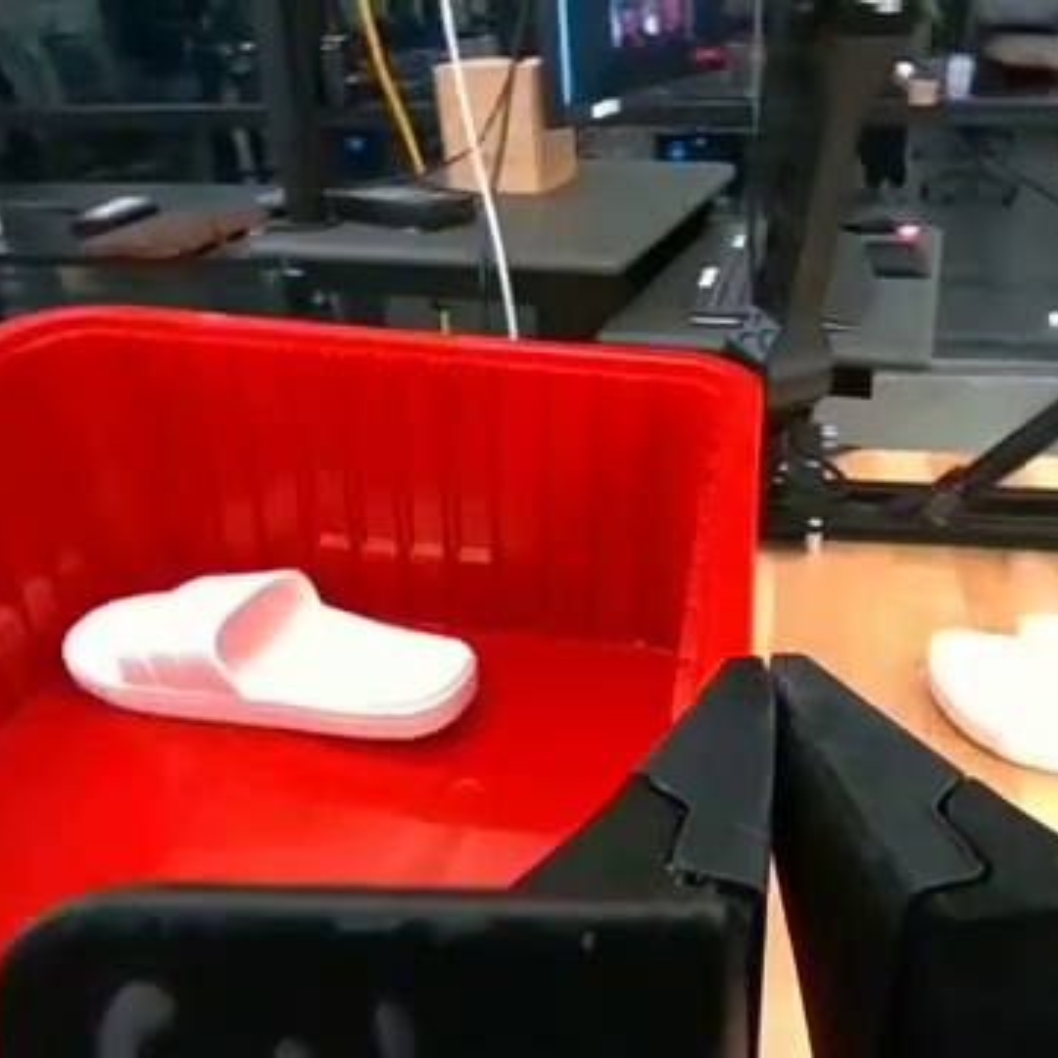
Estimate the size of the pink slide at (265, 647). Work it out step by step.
Physical span ≈ 24.1 cm
Opposite edges: (74, 626), (474, 671)
Span in pixels = √((474 - 74)² + (671 - 626)²) = 403 px
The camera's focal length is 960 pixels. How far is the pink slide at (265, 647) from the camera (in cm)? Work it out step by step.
Depth = focal length × physical span / span in pixels = 960 × 24.1 / 403 = 57.4 cm
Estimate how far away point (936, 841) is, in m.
0.06
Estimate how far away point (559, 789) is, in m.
0.52
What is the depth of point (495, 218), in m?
1.18
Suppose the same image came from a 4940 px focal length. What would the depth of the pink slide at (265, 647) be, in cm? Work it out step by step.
Depth = focal length × physical span / span in pixels = 4940 × 24.1 / 403 = 295.4 cm
